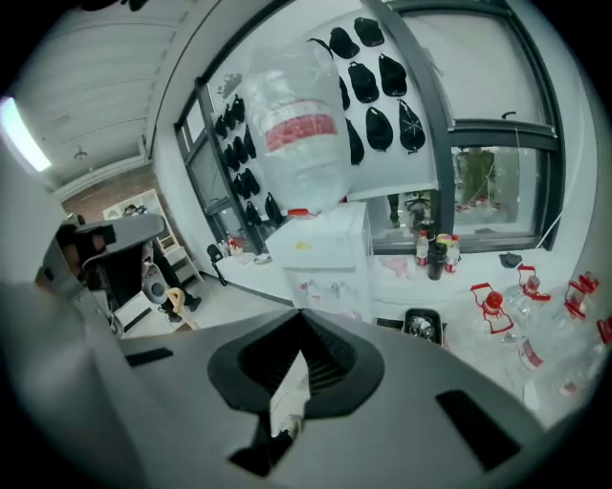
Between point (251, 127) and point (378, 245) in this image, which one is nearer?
point (251, 127)

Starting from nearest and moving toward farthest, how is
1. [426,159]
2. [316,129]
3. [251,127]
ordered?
1. [316,129]
2. [251,127]
3. [426,159]

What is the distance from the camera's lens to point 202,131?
1143 millimetres

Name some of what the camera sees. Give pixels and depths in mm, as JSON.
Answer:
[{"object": "dispenser", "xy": [325, 253], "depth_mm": 372}]

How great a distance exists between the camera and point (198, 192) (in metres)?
1.745

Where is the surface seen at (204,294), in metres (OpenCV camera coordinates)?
(-1.566, 0.837, 1.866)

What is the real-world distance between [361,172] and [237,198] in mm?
1196

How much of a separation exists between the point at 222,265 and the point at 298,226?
1.764m

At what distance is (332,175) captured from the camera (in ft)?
1.147

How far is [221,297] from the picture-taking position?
1.710 m

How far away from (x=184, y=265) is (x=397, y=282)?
10.832ft

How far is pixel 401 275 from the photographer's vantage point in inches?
28.36

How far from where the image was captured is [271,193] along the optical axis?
48.16 inches

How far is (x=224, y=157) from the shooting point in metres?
1.201

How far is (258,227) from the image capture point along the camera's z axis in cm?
155.7

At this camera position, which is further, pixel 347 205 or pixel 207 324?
pixel 207 324

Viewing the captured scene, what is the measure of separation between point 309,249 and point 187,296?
82.53 inches

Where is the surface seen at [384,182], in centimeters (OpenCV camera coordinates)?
(46.9, -34.3, 77.2)
